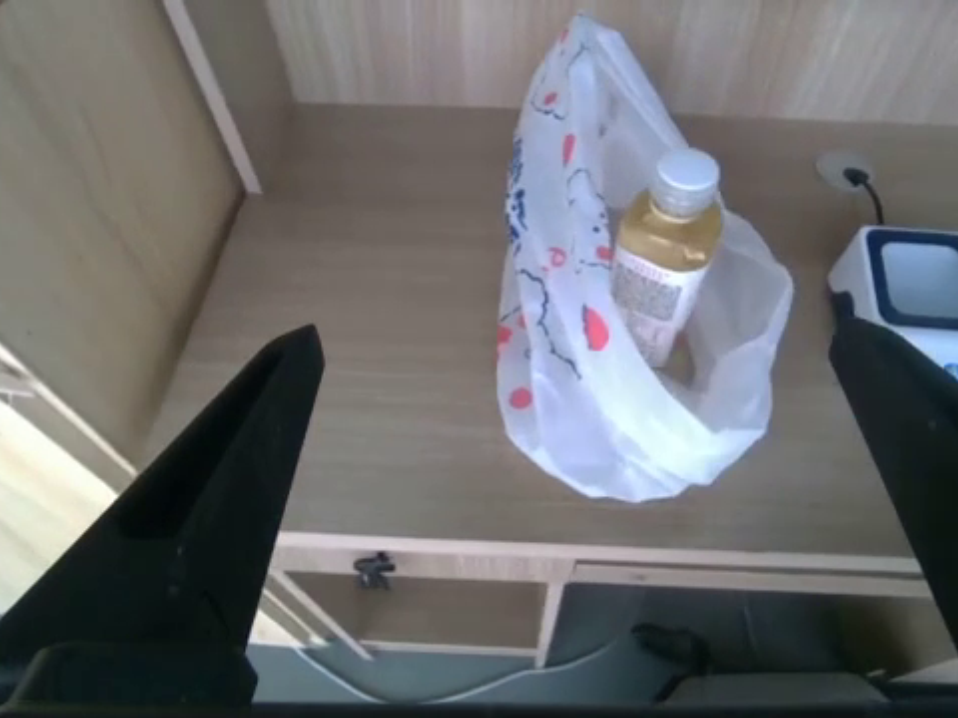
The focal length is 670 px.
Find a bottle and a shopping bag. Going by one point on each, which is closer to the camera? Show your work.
Bottle: at (667, 248), depth ≈ 41.9 cm
Shopping bag: at (543, 280), depth ≈ 47.1 cm
Compare the depths: 41.9 < 47.1
Closer: bottle
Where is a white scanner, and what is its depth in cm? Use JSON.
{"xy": [923, 290], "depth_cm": 50.4}
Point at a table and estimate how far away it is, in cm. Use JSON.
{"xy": [374, 300], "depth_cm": 56.8}
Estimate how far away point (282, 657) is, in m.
1.073
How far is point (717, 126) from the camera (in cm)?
70.0
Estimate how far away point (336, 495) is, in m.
0.470
